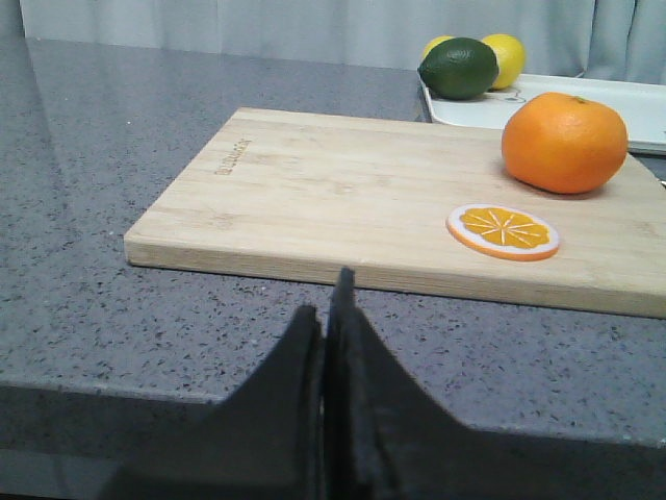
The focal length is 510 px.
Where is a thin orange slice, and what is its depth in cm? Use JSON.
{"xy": [501, 231], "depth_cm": 27.3}
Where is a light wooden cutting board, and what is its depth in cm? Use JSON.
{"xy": [289, 195], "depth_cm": 30.6}
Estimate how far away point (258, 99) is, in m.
0.553
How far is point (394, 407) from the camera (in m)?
0.076
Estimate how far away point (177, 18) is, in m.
0.735
